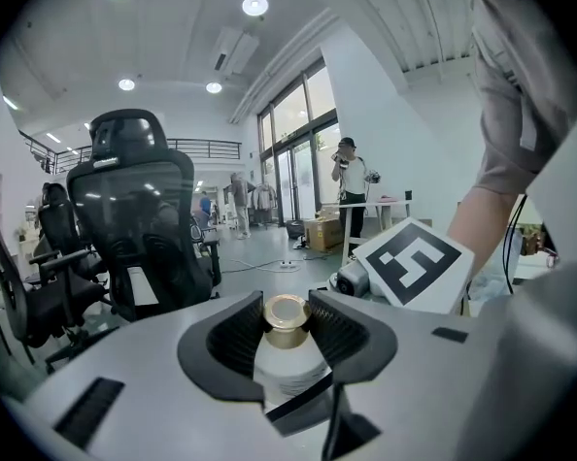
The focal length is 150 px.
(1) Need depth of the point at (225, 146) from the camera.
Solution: about 4.71 m
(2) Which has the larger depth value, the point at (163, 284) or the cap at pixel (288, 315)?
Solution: the point at (163, 284)
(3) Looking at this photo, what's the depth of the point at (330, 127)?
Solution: about 2.75 m
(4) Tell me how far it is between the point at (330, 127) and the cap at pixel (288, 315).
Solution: about 3.66 m
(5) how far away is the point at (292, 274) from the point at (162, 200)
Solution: about 1.46 m
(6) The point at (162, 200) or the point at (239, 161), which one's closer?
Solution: the point at (162, 200)
